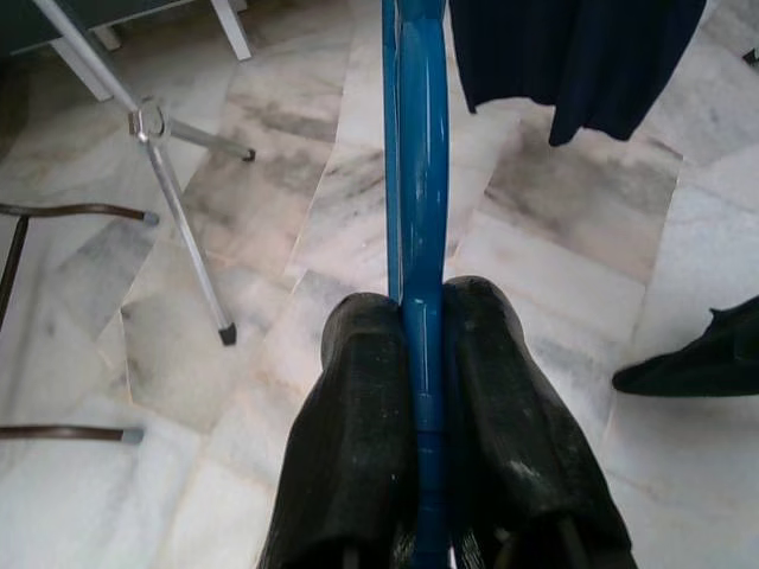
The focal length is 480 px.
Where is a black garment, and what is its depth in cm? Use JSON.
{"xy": [599, 59], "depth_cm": 61.1}
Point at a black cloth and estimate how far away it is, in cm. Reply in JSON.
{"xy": [718, 366], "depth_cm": 48.3}
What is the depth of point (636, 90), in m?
0.638
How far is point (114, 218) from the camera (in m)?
1.012
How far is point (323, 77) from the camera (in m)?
1.132
